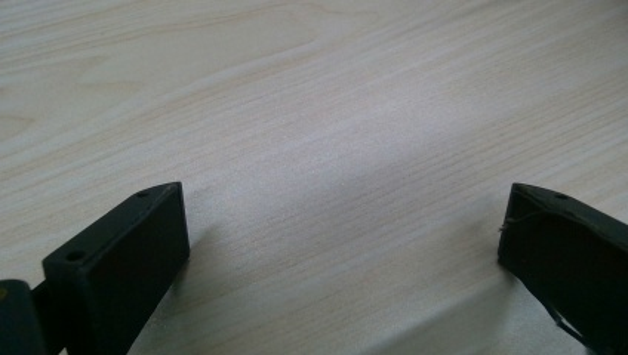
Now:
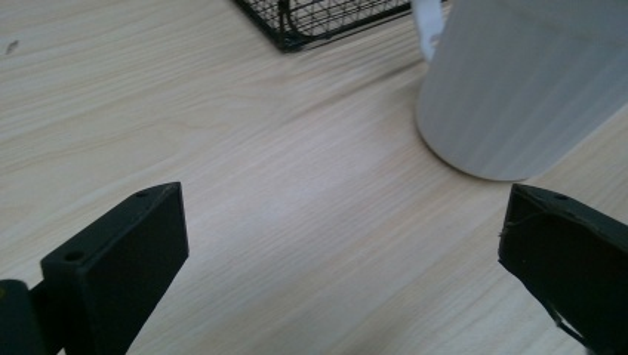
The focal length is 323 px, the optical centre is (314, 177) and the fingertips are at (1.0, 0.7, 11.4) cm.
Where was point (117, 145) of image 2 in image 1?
[239, 26]
